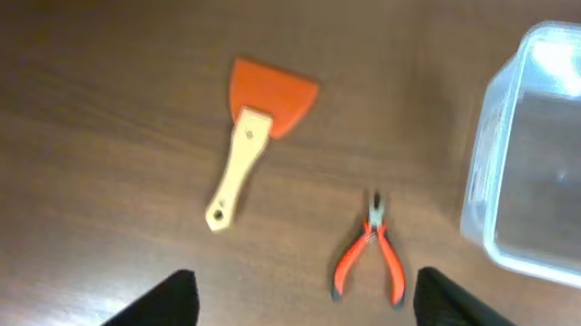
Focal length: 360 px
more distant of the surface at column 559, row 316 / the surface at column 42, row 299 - The surface at column 42, row 299.
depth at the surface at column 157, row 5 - 42.4 centimetres.
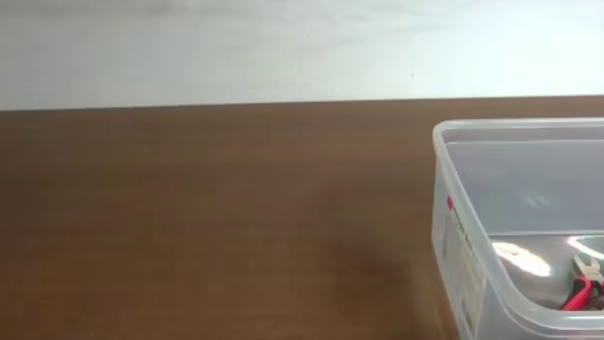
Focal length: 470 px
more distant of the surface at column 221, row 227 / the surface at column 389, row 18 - The surface at column 389, row 18.
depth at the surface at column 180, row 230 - 40.1 centimetres.
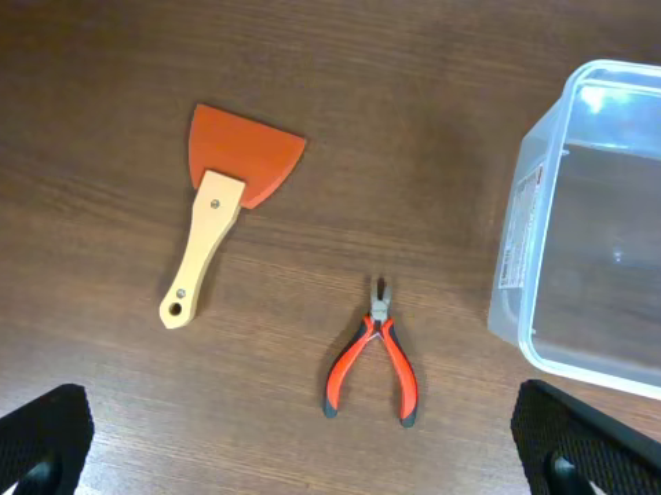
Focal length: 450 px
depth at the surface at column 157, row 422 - 35.3 centimetres.
